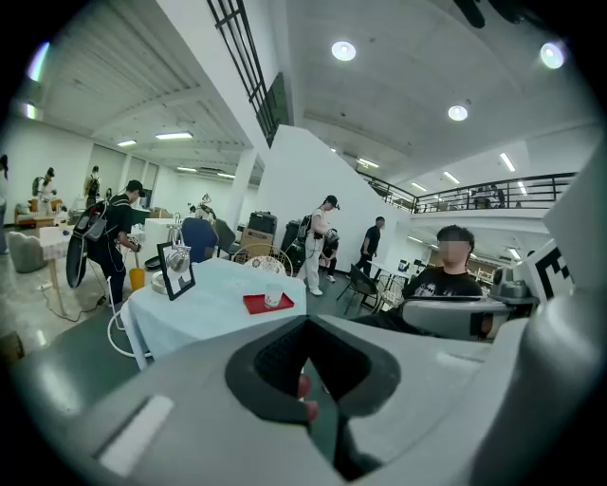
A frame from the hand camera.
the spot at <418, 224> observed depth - 4.62 m
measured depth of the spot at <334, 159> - 3.36 m
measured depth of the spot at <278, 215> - 3.41 m
